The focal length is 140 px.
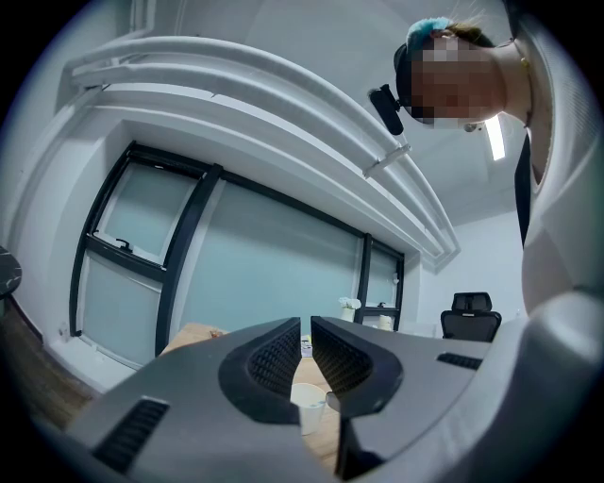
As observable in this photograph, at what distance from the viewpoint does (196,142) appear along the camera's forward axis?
0.703 meters

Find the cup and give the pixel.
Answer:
[306, 407]

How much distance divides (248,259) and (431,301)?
2.833m

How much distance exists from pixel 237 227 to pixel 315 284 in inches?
32.09

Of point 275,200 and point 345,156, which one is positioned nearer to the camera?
point 345,156

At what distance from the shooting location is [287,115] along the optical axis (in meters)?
0.681

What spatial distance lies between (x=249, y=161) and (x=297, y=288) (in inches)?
40.84

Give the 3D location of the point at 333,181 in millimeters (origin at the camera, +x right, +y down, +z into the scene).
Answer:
(246, -521, 1122)

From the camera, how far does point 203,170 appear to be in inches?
34.19

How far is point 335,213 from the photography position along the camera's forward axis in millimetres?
1340

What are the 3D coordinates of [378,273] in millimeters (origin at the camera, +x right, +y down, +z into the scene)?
(950, 379, 1668)

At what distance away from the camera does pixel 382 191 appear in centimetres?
121.4

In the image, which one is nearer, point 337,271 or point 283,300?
point 283,300

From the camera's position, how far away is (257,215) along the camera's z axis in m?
1.101

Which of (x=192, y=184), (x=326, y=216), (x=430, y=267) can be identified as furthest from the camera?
(x=430, y=267)

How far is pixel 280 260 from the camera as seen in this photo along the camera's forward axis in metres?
1.129

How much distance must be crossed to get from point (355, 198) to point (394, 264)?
4.308ft

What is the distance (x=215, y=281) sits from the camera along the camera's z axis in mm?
876
